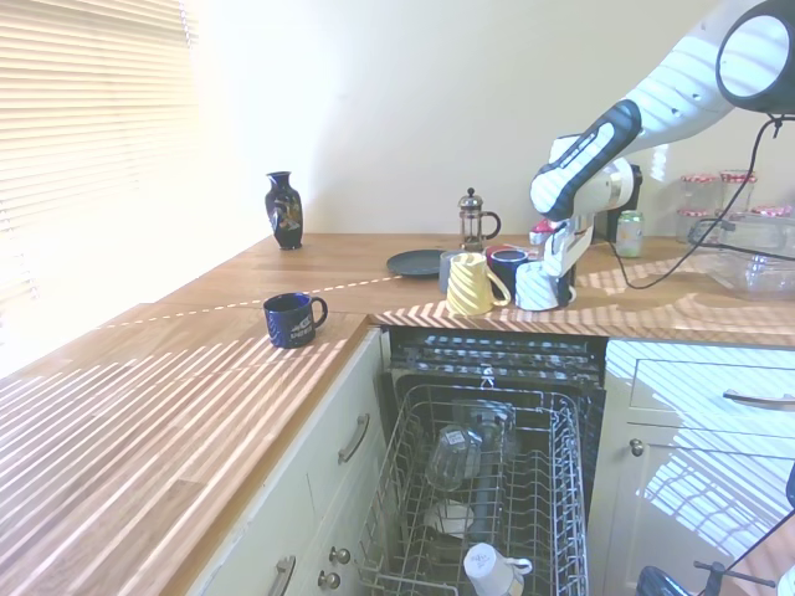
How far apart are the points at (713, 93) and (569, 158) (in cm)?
20.9
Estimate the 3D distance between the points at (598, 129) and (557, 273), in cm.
30.8
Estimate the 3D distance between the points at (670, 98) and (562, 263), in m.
0.37
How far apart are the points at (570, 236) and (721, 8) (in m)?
0.46
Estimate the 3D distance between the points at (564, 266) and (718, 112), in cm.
38.8
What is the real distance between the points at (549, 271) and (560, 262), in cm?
2.8
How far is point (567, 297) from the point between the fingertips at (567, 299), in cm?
1.6
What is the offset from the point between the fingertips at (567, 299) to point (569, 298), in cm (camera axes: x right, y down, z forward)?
0.0, -0.3, -1.6
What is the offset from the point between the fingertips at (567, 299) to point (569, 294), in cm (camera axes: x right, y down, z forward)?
-0.2, -1.1, -2.2
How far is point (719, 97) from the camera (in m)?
0.59
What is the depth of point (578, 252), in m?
1.01
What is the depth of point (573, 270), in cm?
103.1
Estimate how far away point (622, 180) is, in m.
0.83
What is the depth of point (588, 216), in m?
0.95
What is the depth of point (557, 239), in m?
0.93
